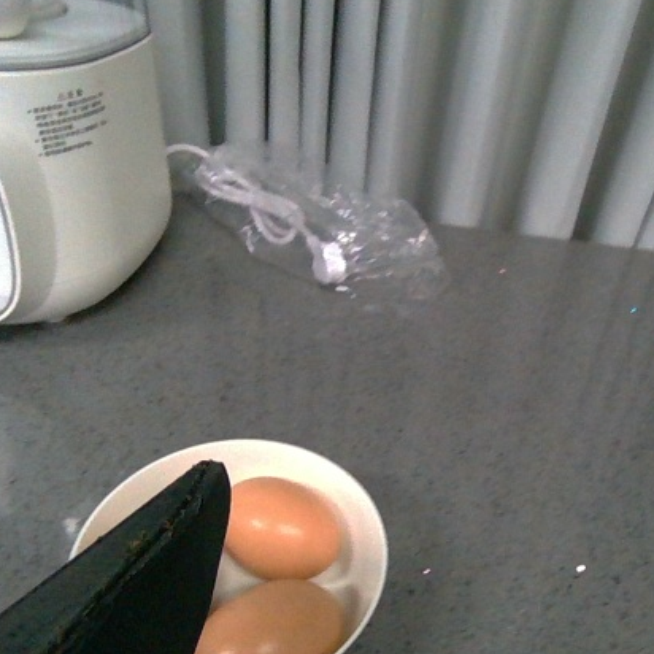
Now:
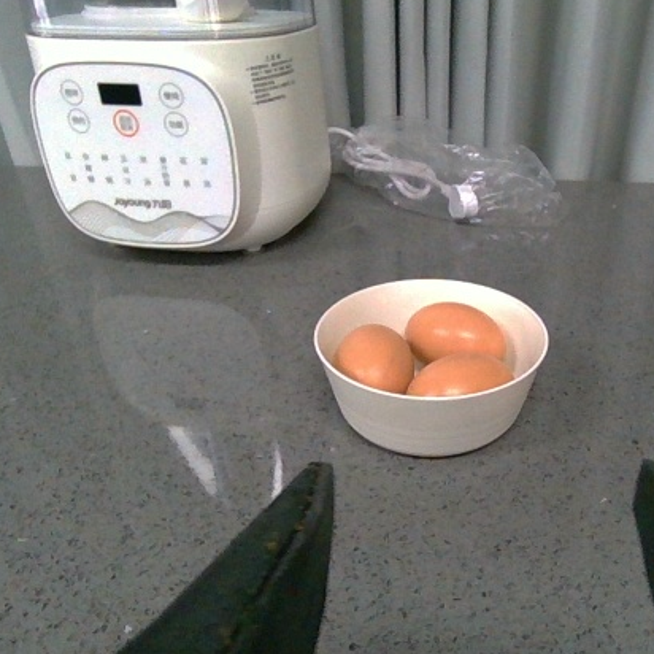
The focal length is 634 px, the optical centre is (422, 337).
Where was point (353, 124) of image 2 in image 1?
[211, 138]
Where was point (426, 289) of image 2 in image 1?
[245, 454]
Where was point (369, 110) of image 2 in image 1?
[230, 127]
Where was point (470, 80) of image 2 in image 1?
[352, 105]
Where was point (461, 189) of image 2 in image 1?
[327, 251]
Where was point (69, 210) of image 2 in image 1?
out of view
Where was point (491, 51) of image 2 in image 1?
[378, 76]
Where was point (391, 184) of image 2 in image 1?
[249, 225]
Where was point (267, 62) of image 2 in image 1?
[61, 102]
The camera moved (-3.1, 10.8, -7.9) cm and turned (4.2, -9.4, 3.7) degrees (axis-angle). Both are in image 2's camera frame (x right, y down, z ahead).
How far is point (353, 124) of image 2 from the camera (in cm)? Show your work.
Same point in image 1: (211, 138)
Lens distortion: small
With the camera's turn undone = (211, 138) rotated by (-4.2, 9.4, -3.7) degrees = (314, 205)
Shift in y = 205 - 124 = 81 px
Pixels from centre = 205 - 337 = -132 px
Depth = (focal length * move down - pixels from centre * move ahead) / shift = (634 * 10.8 - (-132) * (-7.9)) / 81 = (6847.2 - 1042.8) / 81 = 5804.4 / 81 = 71.7 cm
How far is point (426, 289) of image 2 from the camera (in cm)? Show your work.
Same point in image 1: (245, 454)
Lens distortion: small
With the camera's turn undone = (245, 454) rotated by (-4.2, 9.4, -3.7) degrees = (360, 506)
Shift in y = 506 - 289 = 217 px
Pixels from centre = 506 - 337 = 169 px
Depth = (focal length * move down - pixels from centre * move ahead) / shift = (634 * 10.8 - 169 * (-7.9)) / 217 = (6847.2 - (-1335.1)) / 217 = 8182.3 / 217 = 37.7 cm
